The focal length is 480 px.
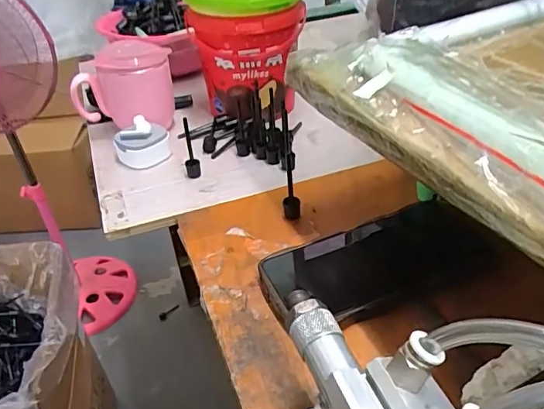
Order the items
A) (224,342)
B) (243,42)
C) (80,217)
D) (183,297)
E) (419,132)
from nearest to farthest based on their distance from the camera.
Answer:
(419,132) → (224,342) → (243,42) → (183,297) → (80,217)

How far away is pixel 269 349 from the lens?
12.32 inches

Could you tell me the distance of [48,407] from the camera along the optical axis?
646mm

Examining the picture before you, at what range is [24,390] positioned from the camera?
1.970 ft

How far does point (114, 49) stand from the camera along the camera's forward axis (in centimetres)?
53.5

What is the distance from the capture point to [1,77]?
946mm

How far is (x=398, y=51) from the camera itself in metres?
0.311

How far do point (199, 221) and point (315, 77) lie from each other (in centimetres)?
17.2

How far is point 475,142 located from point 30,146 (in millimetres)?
1534

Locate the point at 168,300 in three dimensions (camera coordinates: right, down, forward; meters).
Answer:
(-0.290, 0.267, 1.329)

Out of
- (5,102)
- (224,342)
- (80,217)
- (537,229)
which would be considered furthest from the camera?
(80,217)

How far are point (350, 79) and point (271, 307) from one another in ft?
0.543

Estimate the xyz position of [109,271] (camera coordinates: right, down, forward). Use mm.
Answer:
(-470, 194, 1376)

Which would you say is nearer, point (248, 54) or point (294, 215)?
point (294, 215)

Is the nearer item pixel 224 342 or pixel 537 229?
pixel 537 229

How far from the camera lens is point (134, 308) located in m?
1.310

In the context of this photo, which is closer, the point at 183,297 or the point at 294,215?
the point at 294,215

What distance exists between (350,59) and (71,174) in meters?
1.368

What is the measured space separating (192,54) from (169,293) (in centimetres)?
83.3

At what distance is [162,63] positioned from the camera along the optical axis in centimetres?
52.6

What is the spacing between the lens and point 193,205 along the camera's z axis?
0.454 m

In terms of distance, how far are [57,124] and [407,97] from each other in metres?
1.385

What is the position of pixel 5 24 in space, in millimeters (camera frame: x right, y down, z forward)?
(-511, -344, 915)
